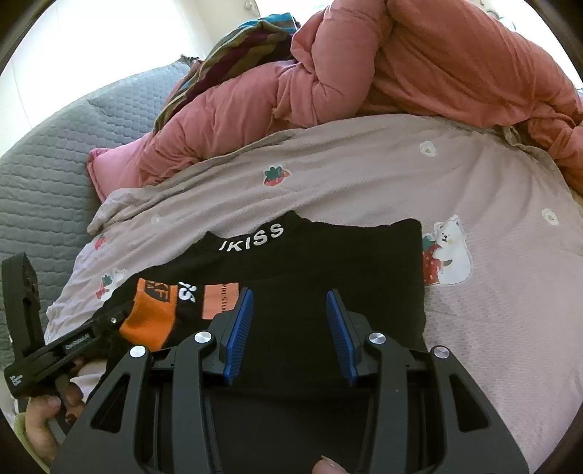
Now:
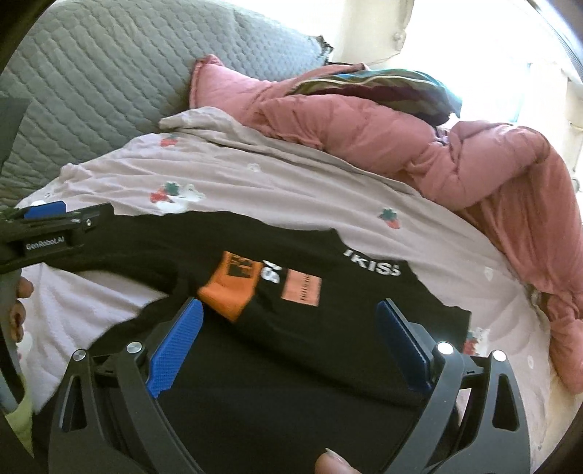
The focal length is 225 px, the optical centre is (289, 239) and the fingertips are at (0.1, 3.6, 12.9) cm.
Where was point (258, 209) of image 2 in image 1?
[157, 254]
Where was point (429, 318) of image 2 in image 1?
[349, 253]
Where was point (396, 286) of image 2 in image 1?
[288, 243]
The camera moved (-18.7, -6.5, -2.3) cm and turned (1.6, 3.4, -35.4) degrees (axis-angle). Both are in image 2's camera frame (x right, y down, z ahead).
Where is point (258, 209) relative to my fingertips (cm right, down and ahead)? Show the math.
Match in image 1: (157, 254)
Lens distortion: too large to triangulate
Estimated depth ≈ 37.5 cm
Right of the camera ≈ -5.2 cm
Down from the camera ≈ -5.2 cm
Offset = (right, down, depth) - fingertips = (-5.2, -5.2, 37.5) - (0.1, 3.6, 12.9) = (-5.3, -8.8, 24.6) cm
Would closing now pinch that exact spot? no
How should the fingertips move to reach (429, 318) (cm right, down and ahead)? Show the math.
Match in image 1: (349, 253)
Lens distortion: too large to triangulate
Estimated depth ≈ 26.0 cm
Right of the camera ≈ 20.0 cm
Down from the camera ≈ 11.3 cm
Offset = (right, down, depth) - fingertips = (20.0, 11.3, 26.0) - (0.1, 3.6, 12.9) = (19.9, 7.7, 13.1) cm
Would closing now pinch that exact spot? no
